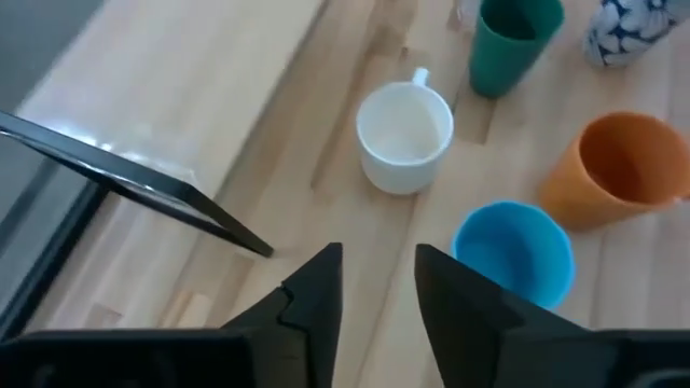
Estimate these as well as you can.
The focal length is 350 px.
From the lens, the white mug seen at (404, 137) is about 37.4 cm away.
The distance between the camera and the spot at pixel (33, 208) comes out to 41.0 cm.
As far as I can tell, the spot at pixel (156, 323) is 37.7 cm from the camera.
As the crow flies, the white mug seen at (404, 137) to the spot at pixel (156, 323) is 33.6 cm.
The depth of the spot at pixel (389, 203) is 41.0 cm.
The spot at pixel (606, 95) lies at roughly 44.4 cm from the camera.
Straight-line distance, the spot at pixel (329, 59) to the spot at pixel (587, 30): 34.1 cm.
Seen from the camera, the spot at pixel (329, 59) lies further off than the spot at pixel (253, 218) by about 7.5 cm.
